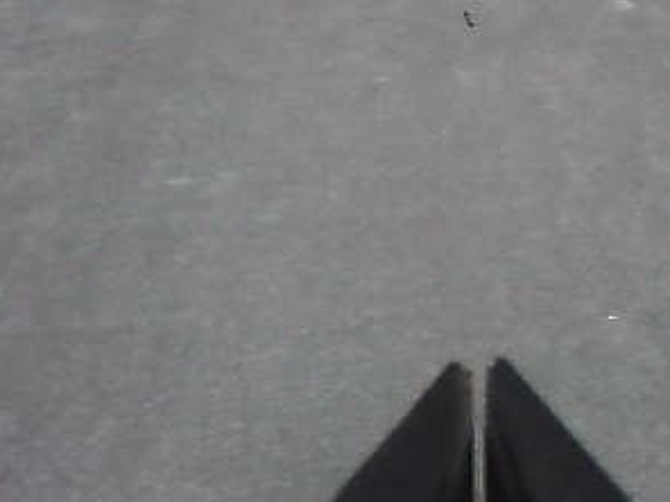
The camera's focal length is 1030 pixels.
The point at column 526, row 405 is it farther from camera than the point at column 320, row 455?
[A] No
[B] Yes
A
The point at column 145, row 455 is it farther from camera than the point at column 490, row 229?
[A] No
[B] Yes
A
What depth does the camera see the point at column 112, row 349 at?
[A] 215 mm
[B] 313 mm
B
